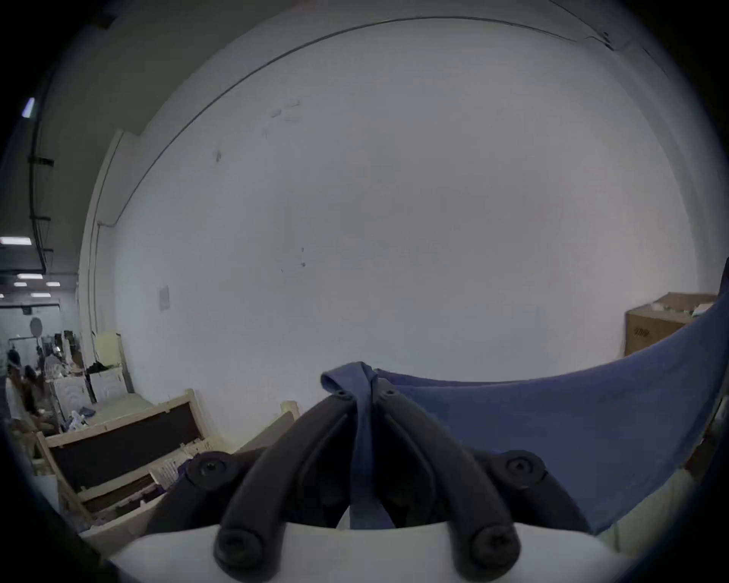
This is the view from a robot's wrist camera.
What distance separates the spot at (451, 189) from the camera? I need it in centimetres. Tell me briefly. 65.0 centimetres from the camera.
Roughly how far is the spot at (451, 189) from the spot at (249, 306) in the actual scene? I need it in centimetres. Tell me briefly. 94.3 centimetres
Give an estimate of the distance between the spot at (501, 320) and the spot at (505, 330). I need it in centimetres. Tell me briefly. About 3.7 centimetres apart.
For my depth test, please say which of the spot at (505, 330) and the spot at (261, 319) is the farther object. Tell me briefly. The spot at (261, 319), it's more distant.
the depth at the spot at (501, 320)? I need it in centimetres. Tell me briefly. Close to 62.0 centimetres.
